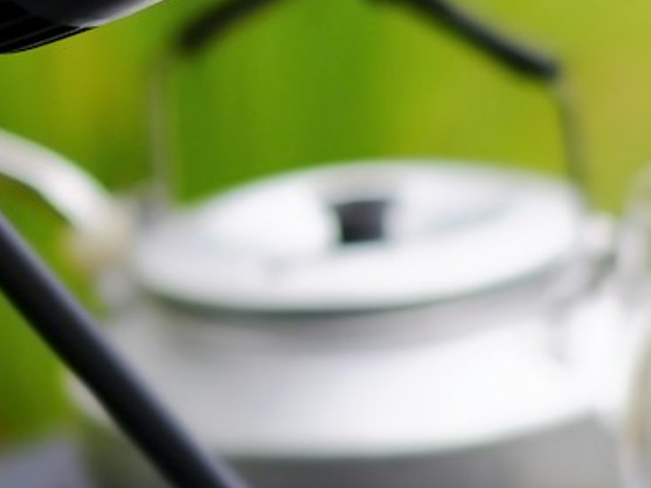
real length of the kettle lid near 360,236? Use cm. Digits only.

8.9

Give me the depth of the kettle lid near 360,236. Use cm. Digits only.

82.0

